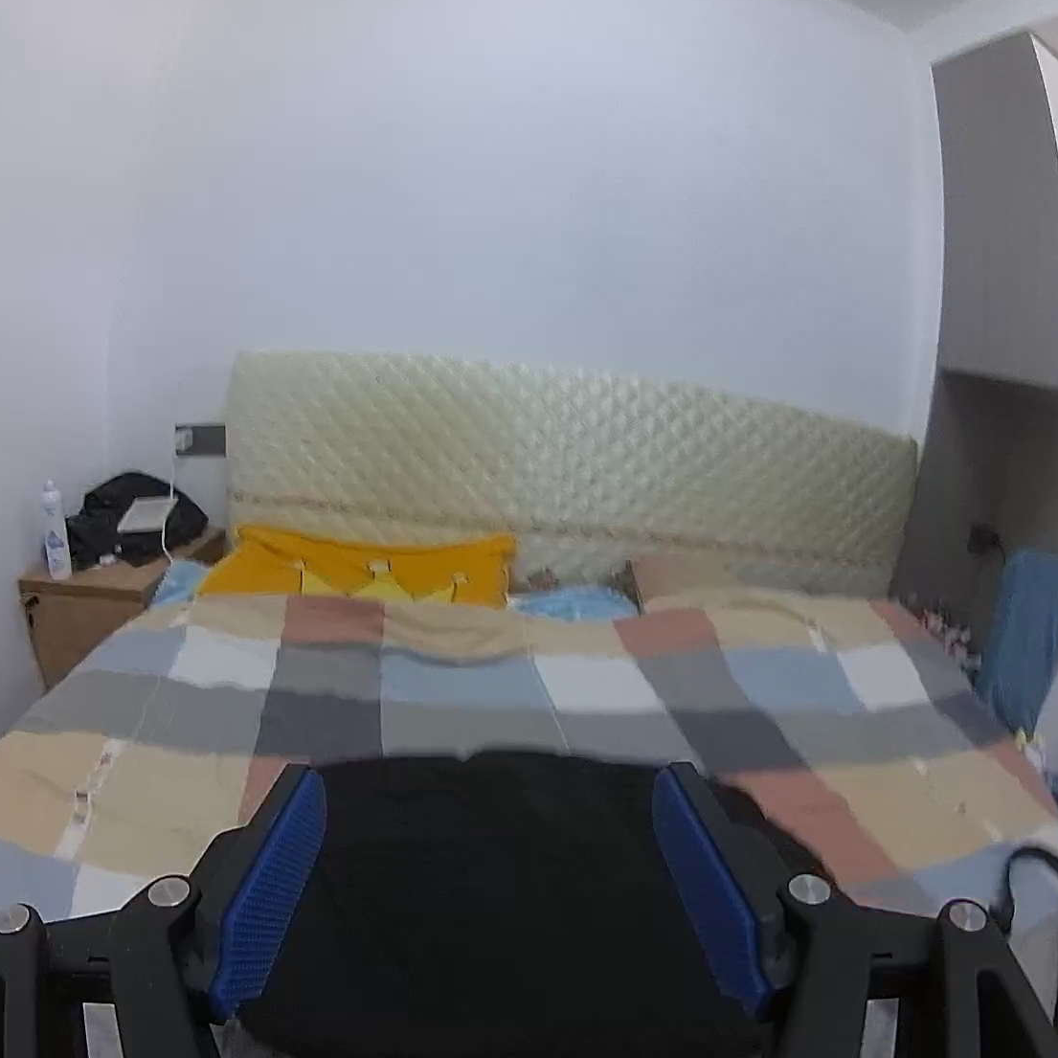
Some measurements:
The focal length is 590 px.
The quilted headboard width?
18.3 inches
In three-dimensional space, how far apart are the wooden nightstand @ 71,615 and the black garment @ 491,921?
47.5 inches
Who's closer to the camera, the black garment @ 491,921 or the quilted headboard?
the black garment
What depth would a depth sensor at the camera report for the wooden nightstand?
42.8 inches
